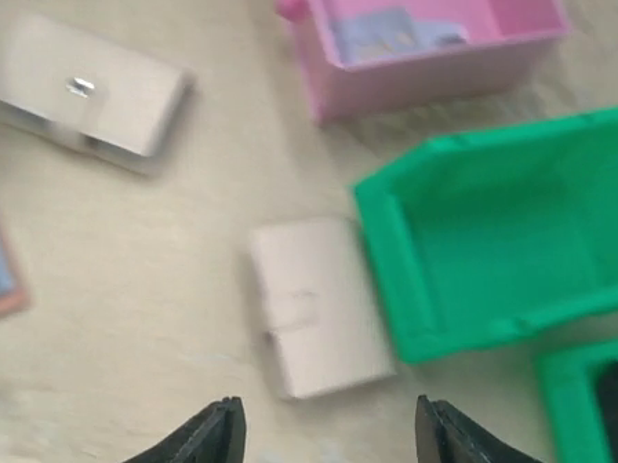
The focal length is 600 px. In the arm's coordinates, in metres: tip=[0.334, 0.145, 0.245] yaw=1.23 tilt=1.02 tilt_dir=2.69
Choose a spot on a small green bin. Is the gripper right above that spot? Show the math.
Small green bin: at (524, 237)
Spot straight below the gripper: (264, 442)
Offset right in the image ≈ 0.183 m
Offset up in the image ≈ 0.142 m
Image right, in the arm's axes = (cos(yaw), sin(yaw)) = (cos(1.23), sin(1.23)) = (0.334, 0.942)
Image up, in the arm's axes = (-sin(yaw), cos(yaw)) = (-0.942, 0.334)
Move = offset right · image right + offset up · image up = 0.183 · (0.334, 0.942) + 0.142 · (-0.942, 0.334) = (-0.073, 0.220) m
Goal = tip + move = (0.334, 0.145) + (-0.073, 0.220) = (0.261, 0.365) m
Length of the move = √((-0.073)² + 0.220²) = 0.232 m
Lined up (within 0.02 m)? 0.232 ≥ 0.02, so no
